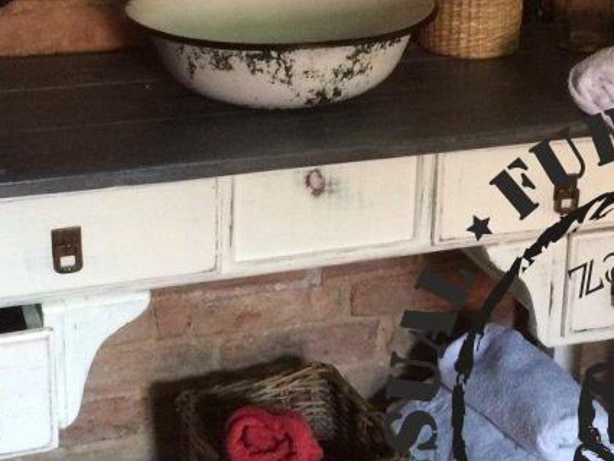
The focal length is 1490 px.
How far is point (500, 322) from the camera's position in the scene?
101 inches

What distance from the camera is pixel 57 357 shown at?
186 cm

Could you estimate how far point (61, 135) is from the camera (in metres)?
1.83

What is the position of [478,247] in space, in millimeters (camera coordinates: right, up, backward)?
(236, -24, -2042)

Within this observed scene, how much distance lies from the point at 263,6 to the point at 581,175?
1.69 feet

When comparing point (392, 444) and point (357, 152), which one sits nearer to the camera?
point (357, 152)

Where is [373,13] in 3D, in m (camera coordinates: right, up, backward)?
(0.09, 0.31, -2.11)

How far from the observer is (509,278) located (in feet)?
6.62

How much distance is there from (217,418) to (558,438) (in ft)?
1.72

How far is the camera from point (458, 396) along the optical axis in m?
2.38

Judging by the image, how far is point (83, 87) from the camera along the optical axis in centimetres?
200

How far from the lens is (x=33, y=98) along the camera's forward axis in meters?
1.96

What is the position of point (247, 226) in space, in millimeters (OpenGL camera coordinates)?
(-74, 5, -1864)

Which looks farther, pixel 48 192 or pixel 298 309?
pixel 298 309

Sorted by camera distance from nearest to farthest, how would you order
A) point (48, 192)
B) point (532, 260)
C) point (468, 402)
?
point (48, 192)
point (532, 260)
point (468, 402)

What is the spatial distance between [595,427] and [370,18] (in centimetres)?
72

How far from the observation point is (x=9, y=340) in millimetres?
1814

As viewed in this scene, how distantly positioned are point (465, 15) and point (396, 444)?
2.16ft

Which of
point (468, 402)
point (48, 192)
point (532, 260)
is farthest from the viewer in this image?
point (468, 402)

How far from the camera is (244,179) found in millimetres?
1838

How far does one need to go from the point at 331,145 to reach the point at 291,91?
95mm

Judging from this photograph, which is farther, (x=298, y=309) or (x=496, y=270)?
(x=298, y=309)

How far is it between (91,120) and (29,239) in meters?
0.20
